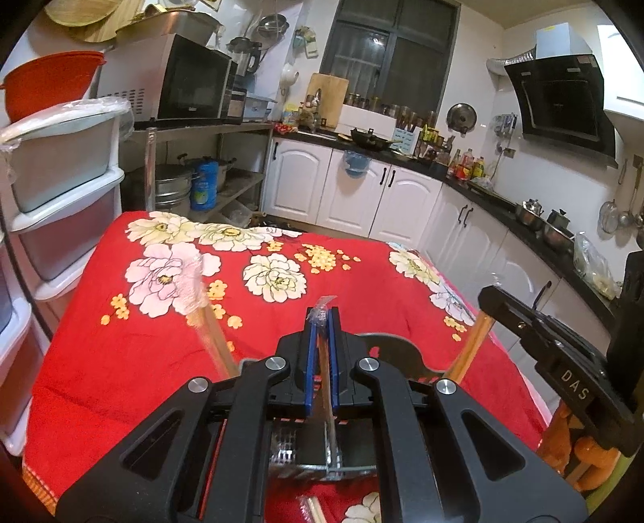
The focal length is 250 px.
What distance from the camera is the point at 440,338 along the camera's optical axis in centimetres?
37.6

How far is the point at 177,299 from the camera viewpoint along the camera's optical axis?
12.42 inches

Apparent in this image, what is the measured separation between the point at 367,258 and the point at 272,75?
1730 mm

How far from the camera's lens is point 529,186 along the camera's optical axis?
4.020ft

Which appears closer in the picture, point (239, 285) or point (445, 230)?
point (239, 285)

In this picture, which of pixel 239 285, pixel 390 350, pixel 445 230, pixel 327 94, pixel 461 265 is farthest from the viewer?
pixel 327 94

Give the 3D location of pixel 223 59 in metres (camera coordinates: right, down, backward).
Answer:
(-0.356, -0.720, -0.638)

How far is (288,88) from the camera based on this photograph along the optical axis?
1.763 metres

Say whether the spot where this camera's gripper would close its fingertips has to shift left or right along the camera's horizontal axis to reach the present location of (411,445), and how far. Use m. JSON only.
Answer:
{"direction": "right", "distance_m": 0.022}

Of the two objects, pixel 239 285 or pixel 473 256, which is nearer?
pixel 239 285

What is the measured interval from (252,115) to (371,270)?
121.0cm

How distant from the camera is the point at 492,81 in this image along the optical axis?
1484 millimetres

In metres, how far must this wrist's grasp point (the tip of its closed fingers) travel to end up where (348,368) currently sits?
0.053

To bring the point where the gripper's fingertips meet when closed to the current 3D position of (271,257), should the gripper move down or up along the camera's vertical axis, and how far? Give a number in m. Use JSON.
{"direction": "up", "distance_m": 0.034}

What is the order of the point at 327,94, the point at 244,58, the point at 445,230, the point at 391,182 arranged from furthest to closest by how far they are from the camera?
1. the point at 327,94
2. the point at 391,182
3. the point at 445,230
4. the point at 244,58

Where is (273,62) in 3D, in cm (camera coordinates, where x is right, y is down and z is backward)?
(-36.2, -147.2, -142.7)

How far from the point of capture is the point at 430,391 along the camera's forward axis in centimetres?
6.4

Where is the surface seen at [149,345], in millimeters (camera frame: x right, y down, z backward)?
(-215, 112, -242)

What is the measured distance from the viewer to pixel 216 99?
2.386 feet

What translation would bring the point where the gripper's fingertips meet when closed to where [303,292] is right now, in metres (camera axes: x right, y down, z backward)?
(-0.028, 0.023, -0.268)

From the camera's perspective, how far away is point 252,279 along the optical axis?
38.9cm

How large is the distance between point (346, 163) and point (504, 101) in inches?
66.86

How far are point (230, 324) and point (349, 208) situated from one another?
153.1cm

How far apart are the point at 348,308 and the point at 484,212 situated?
3.607ft

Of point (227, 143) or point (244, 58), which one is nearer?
point (244, 58)

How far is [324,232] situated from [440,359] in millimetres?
1579

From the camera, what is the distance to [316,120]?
1786mm
